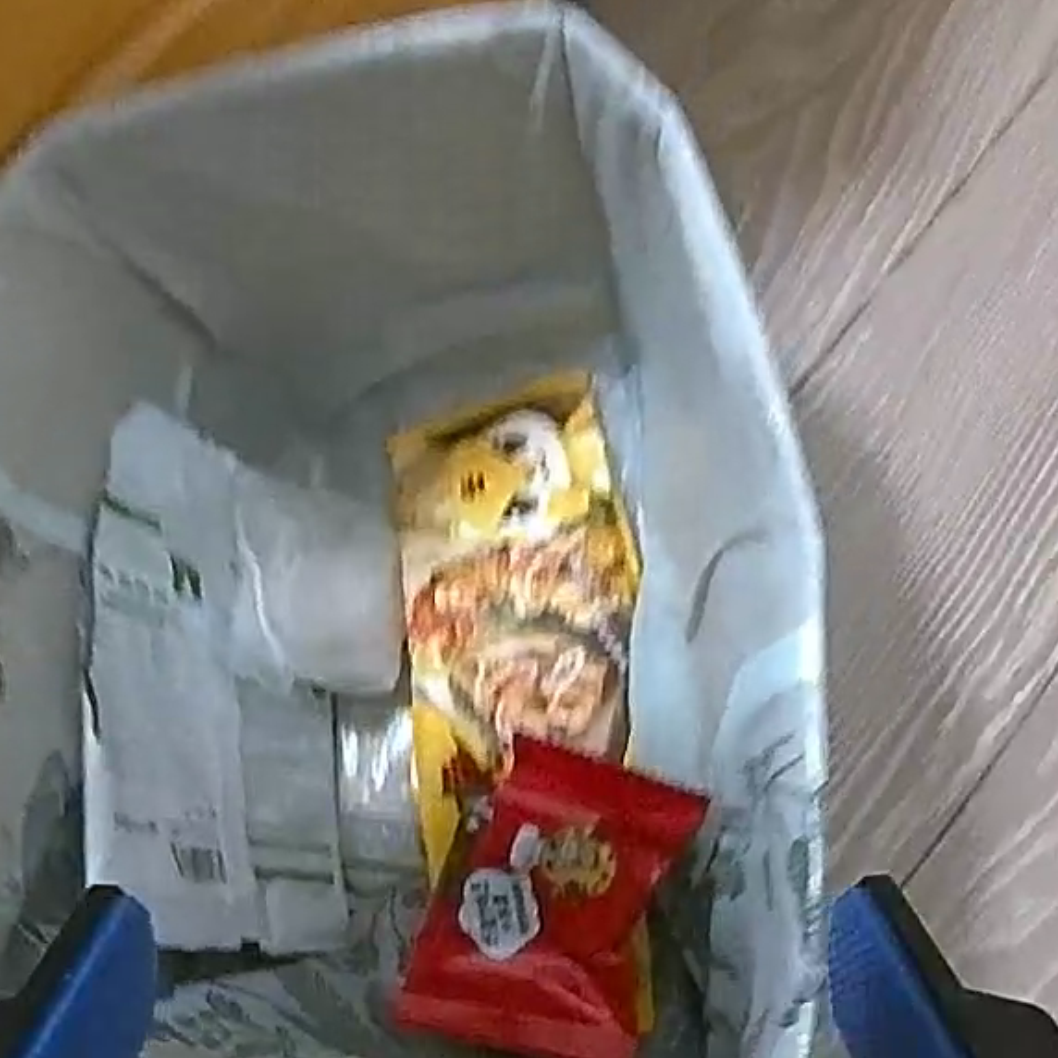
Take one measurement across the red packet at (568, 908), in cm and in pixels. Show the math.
Physical size: about 6.5 cm
Edges: (443, 877), (646, 928)
Size in the image = sqrt((646 - 443)^2 + (928 - 877)^2) = 209 px
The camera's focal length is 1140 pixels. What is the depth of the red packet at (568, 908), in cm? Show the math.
Distance = focal length * physical size / size in the image = 1140 * 6.5 / 209 = 35.5 cm
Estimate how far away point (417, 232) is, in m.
0.37
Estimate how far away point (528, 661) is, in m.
0.40
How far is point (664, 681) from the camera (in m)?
0.38
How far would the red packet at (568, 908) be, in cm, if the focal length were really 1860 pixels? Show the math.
Distance = focal length * physical size / size in the image = 1860 * 6.5 / 209 = 57.8 cm
